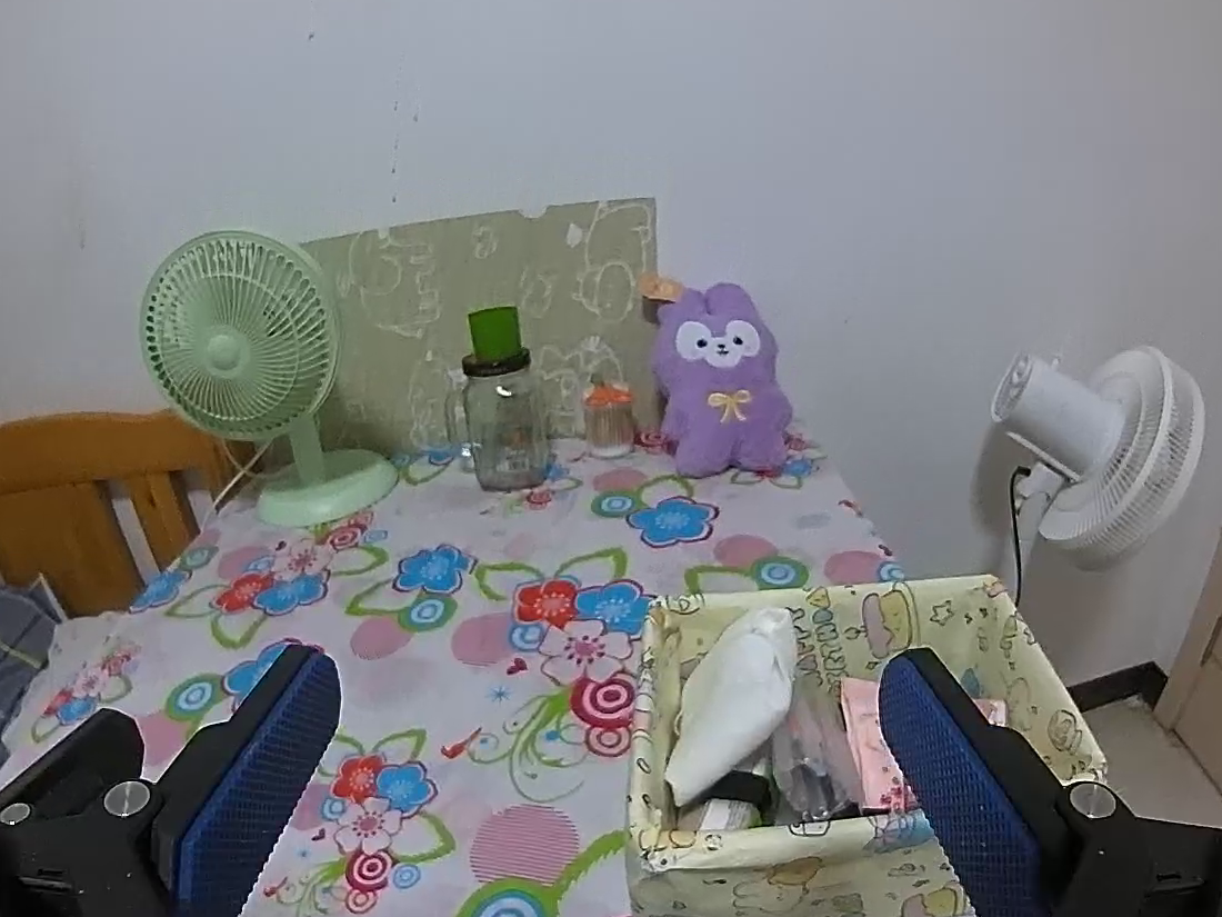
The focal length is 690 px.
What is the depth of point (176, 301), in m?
0.548
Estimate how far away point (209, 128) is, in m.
0.681
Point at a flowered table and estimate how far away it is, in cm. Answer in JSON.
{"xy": [436, 590], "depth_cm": 55.6}
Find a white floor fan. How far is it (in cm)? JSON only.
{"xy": [1108, 456], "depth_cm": 64.8}
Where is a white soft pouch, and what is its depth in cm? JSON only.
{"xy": [730, 707], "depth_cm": 27.5}
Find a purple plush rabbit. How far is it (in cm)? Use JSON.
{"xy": [723, 382], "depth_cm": 70.1}
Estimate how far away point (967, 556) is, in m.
0.935
